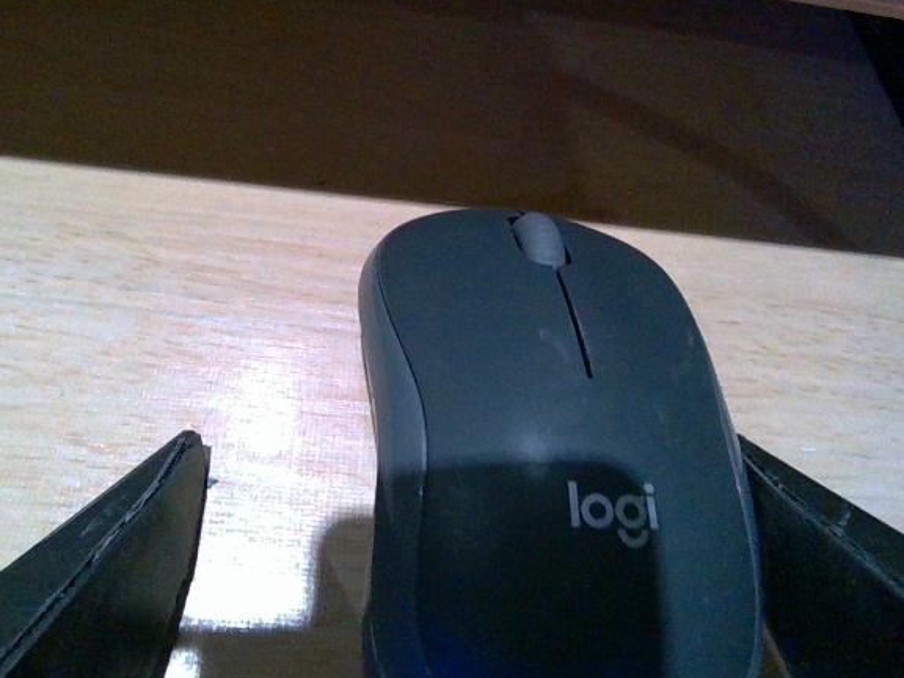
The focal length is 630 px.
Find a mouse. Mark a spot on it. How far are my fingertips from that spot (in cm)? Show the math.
Where the fingertips would meet: at (451, 458), depth ≈ 10.0 cm
Mouse: at (567, 534), depth ≈ 7.5 cm
Forward = object depth - fingertip depth = 7.5 - 10.0 = -2.5 cm
Right of the fingertips ≈ 1.2 cm
Down from the fingertips ≈ 0.4 cm
Total distance = sqrt(forward^2 + right^2 + down^2) = sqrt((-2.5)^2 + 1.2^2 + 0.4^2) = 2.8 cm
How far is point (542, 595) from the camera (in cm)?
7.2
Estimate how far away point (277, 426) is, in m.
0.11
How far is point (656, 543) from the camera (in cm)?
7.5
